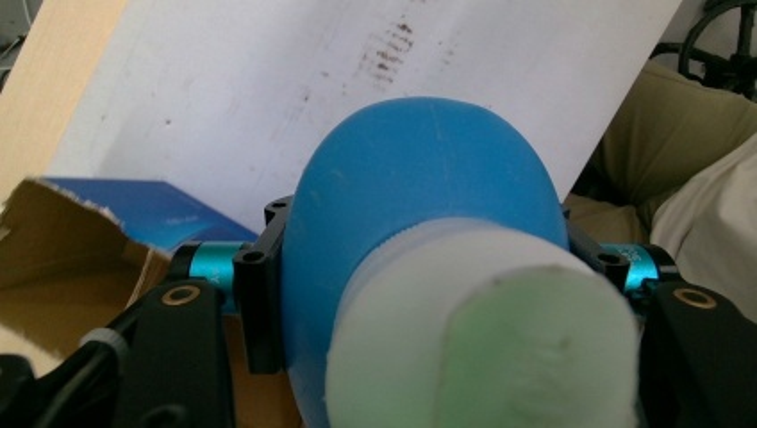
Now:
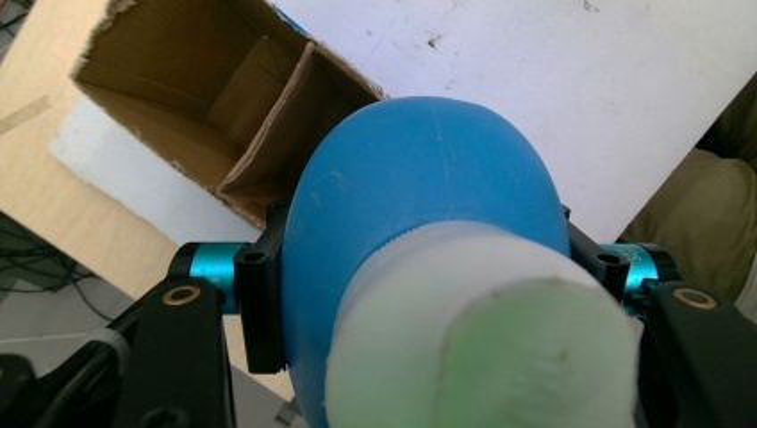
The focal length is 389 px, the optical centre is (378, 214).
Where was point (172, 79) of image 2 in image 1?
[71, 251]
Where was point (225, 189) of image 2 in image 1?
hidden
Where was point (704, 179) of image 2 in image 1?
[591, 233]
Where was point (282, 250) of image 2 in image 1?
on the gripper
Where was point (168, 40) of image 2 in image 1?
[57, 231]
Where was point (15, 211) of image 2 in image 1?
out of view
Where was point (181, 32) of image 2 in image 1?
[69, 221]
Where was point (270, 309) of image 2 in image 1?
on the gripper
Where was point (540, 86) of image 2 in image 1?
hidden
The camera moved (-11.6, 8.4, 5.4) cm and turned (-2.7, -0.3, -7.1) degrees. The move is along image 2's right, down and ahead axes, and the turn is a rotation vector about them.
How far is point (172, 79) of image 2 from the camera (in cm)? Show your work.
In image 1: (71, 251)
Lens distortion: small
With the camera's turn undone = (71, 251) rotated by (2.7, 0.3, 7.1) degrees = (74, 195)
Parallax in y = 195 - 79 = 116 px
Pixels from centre = 195 - 214 = -19 px
Depth = (focal length × move down - pixels from centre × move ahead) / parallax = (389 × 8.4 - (-19) × 5.4) / 116 = (3267.6 - (-102.6)) / 116 = 3370.2 / 116 = 29.1 cm
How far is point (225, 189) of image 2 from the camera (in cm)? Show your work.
In image 1: hidden, so can't triangulate
Depth ≈ 21.8 cm
